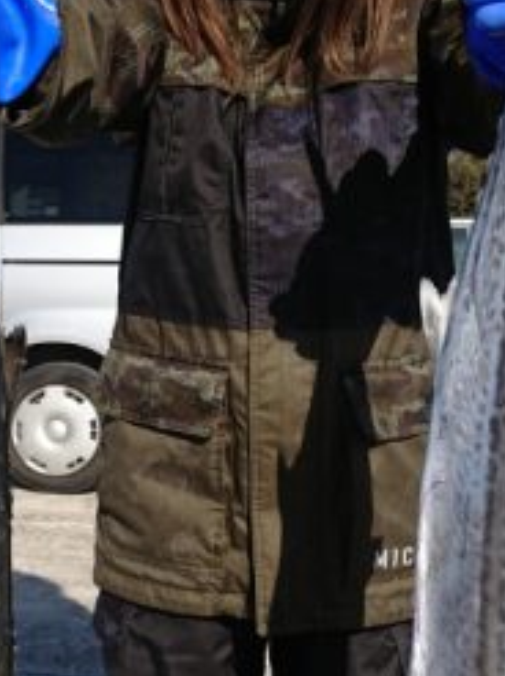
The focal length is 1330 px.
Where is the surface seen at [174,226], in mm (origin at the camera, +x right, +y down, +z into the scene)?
(-138, -195, 2351)

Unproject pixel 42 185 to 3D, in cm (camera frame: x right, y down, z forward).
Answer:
(-127, -92, 804)

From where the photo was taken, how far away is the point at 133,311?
93.7 inches

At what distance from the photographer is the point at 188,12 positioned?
92.6 inches

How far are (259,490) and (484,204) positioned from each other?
61 centimetres

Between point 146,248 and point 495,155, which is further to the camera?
point 146,248

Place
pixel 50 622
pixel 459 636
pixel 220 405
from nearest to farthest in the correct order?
1. pixel 459 636
2. pixel 220 405
3. pixel 50 622

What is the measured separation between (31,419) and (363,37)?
6013 mm

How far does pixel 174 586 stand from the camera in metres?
2.26

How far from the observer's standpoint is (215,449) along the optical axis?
2259 millimetres

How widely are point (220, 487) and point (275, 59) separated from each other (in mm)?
754

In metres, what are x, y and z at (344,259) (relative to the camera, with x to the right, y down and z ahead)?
(0.16, -0.13, 2.29)

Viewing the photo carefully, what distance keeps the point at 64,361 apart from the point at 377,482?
19.4ft

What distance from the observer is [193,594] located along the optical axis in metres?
2.25

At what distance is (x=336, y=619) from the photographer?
7.44 ft

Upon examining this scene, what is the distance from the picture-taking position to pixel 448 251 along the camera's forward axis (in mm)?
2488

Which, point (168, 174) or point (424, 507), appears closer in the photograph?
point (424, 507)

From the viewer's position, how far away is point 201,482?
2265 mm

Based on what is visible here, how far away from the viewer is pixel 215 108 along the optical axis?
233 cm

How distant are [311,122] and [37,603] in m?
3.81

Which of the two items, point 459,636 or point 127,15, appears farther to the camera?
point 127,15

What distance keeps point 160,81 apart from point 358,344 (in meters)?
0.59

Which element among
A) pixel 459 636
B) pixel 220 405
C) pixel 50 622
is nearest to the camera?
pixel 459 636
